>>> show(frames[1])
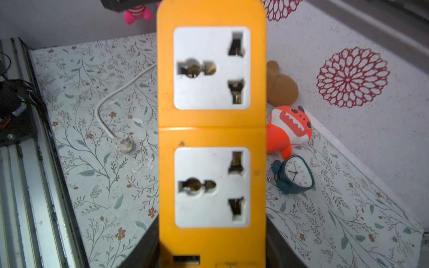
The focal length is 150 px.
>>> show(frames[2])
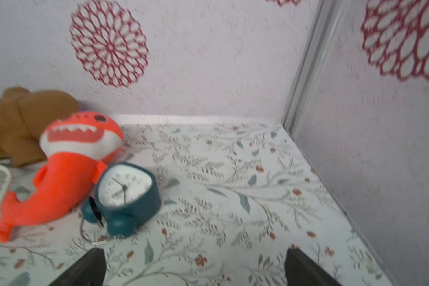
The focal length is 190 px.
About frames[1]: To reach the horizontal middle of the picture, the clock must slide left.
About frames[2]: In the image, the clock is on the left.
